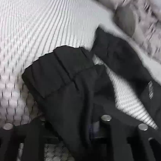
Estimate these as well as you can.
Q: Determine the additional camera distance of pixel (x=149, y=20) over pixel (x=125, y=95). Report lengths in meters. Round it. Leave out the unit.
A: 0.33
Q: Determine the additional camera distance of pixel (x=126, y=6) over pixel (x=74, y=118). Report lengths in meters. Round it. Leave out the unit.
A: 0.46
Q: Determine the additional camera distance of pixel (x=150, y=32) over pixel (x=59, y=24). Report lengths in meters. Round it. Leave out the unit.
A: 0.32
Q: From this vantage point, how far off is pixel (x=140, y=46)? Report lengths in meters. Round it. Leave out the unit.
A: 0.55
Q: Give an estimate of the distance between pixel (x=74, y=118) and pixel (x=126, y=6). Report lengths in meters. Round it. Leave out the unit.
A: 0.69
